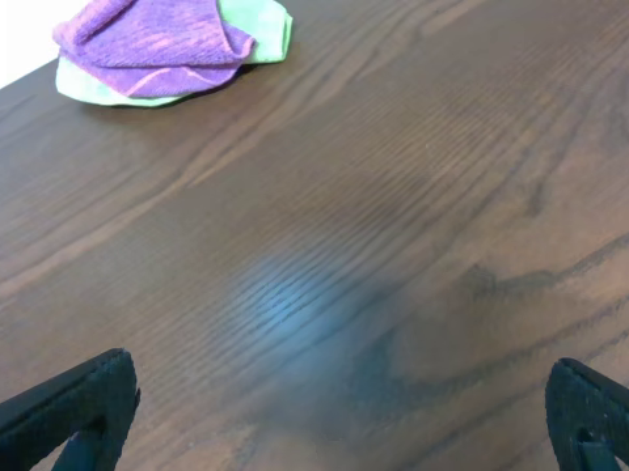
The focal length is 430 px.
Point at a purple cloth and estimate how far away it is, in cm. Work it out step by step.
Pixel: (160, 47)
Edges: (62, 48), (250, 48)
Span in pixels = 250 - 62 = 188 px
True span ≈ 16.1 cm
Distance = focal length · true span / span in pixels = 430 · 16.1 / 188 = 36.8 cm
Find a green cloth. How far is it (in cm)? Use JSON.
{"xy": [270, 32], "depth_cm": 37.7}
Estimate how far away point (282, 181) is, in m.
0.294
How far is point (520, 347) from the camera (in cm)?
19.5
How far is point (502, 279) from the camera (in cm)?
21.6
